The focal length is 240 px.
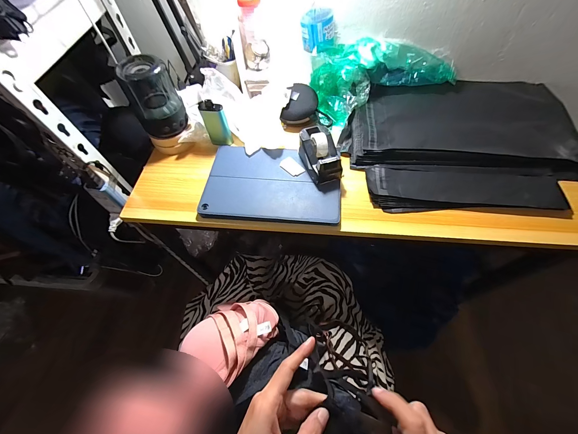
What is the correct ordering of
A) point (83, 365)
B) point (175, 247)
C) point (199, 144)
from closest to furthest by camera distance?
point (199, 144) < point (175, 247) < point (83, 365)

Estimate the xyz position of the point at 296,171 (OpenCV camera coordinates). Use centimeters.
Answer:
(1.5, -8.2, 44.7)

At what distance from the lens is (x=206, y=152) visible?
517mm

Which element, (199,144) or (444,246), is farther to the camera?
(444,246)

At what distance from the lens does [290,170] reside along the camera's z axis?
448mm

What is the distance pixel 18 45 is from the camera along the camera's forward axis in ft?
1.021

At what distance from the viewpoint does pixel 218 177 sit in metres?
0.450

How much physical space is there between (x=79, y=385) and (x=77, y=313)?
25.6 cm

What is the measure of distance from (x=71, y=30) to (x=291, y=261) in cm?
59.7

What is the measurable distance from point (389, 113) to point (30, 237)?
868 mm

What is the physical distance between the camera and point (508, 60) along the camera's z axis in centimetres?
51.5

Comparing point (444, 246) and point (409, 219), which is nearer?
point (409, 219)

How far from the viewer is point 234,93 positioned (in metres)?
0.512

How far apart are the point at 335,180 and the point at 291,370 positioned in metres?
0.300

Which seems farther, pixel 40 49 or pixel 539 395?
pixel 539 395

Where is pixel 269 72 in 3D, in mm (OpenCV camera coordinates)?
(-43, -316, 534)

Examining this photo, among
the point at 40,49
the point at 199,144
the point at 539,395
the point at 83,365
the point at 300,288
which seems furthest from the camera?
the point at 83,365

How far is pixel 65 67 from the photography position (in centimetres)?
49.2

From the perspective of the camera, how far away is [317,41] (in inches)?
17.83

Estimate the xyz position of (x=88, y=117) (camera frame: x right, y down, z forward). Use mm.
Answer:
(-486, -242, 593)

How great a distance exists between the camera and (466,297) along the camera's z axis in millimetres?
637

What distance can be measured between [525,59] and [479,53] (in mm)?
97

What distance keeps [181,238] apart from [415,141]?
52.5cm
